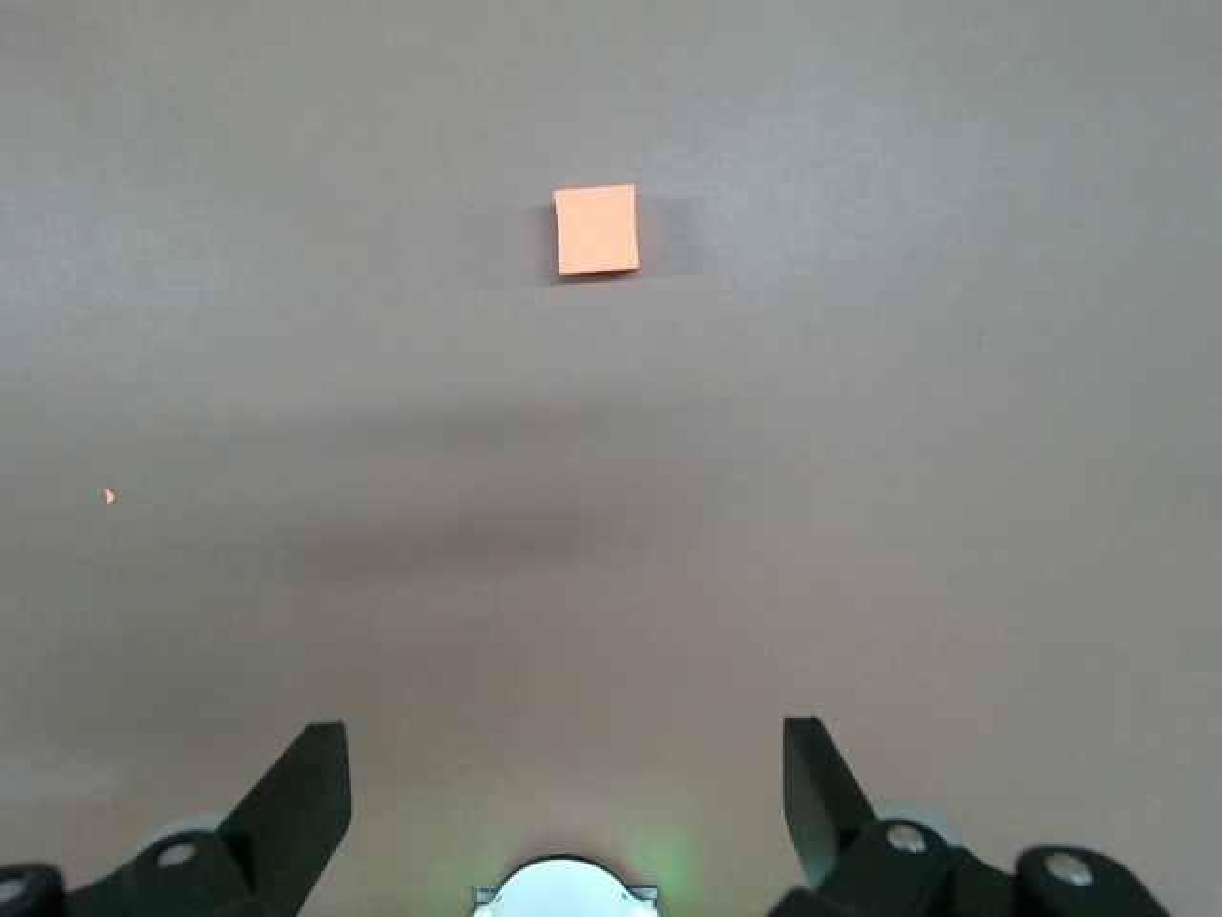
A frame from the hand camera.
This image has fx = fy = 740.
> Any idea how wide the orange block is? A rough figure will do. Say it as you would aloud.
Six centimetres
